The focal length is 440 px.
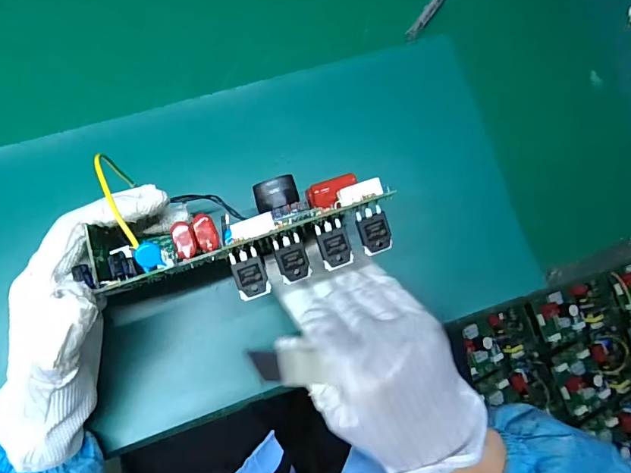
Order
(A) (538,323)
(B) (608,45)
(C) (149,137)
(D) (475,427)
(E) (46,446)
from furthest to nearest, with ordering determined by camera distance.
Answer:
(A) (538,323)
(B) (608,45)
(C) (149,137)
(D) (475,427)
(E) (46,446)

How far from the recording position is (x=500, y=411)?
0.314 meters

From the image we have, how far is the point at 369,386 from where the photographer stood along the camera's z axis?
0.789 feet

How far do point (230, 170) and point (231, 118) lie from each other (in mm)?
43

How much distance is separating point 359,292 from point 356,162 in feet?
0.451

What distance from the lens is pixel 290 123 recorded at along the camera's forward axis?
1.236 ft

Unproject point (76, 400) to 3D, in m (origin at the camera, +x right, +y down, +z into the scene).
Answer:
(-0.129, 0.089, 0.226)

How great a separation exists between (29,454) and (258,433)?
0.703 ft

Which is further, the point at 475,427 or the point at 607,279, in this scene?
the point at 607,279

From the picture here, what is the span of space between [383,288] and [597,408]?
75.4 cm

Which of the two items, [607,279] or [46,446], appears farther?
[607,279]

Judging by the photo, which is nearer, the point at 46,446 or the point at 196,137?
the point at 46,446

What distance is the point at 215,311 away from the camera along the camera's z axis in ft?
1.022

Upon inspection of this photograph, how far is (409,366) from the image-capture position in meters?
0.250

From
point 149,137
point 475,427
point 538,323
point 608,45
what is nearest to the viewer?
point 475,427

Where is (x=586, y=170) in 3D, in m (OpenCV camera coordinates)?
(0.220, -0.053, 0.381)

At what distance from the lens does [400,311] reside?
0.274 meters

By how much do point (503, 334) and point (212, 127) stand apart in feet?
2.231

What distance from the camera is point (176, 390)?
300 mm

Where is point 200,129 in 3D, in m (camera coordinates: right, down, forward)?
(-0.097, -0.088, 0.360)

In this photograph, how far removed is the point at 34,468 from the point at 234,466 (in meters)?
0.195

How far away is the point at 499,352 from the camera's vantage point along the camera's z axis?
81.6cm

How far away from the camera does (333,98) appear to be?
37.6 centimetres
